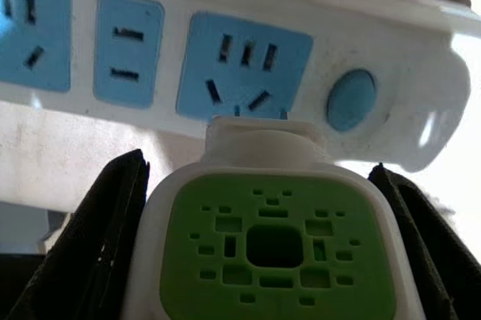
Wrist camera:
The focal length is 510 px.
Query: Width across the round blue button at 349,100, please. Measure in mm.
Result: 21 mm
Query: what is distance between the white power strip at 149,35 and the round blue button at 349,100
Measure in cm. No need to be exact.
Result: 7 cm
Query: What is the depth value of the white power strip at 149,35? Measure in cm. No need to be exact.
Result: 16 cm
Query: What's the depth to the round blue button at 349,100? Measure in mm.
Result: 173 mm
